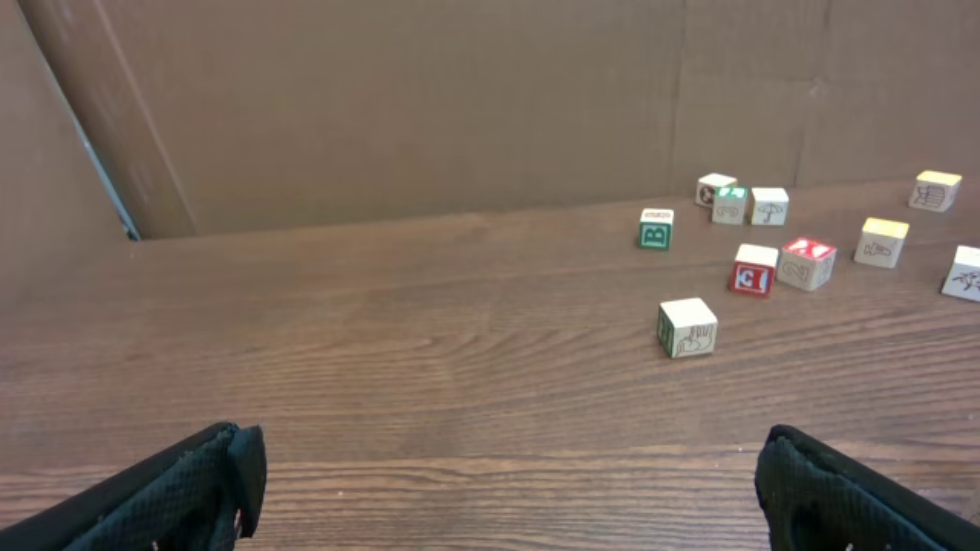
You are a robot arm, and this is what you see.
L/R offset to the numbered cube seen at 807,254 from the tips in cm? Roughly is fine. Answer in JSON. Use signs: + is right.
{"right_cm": 25}

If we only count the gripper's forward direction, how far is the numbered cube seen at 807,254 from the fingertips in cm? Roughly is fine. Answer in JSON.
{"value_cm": 29}

